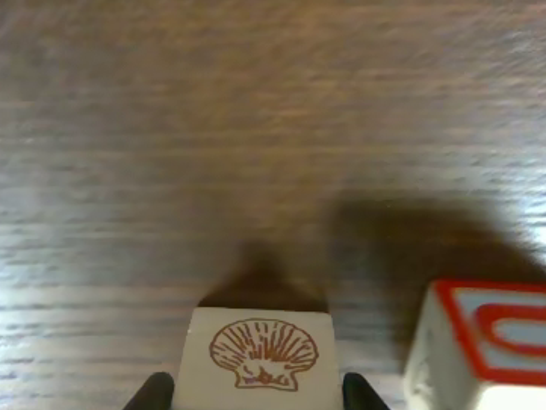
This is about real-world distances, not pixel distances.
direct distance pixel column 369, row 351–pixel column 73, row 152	3.1in.
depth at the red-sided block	3.3in.
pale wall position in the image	Can't see any pale wall.
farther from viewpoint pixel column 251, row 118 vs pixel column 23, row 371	Pixel column 23, row 371.
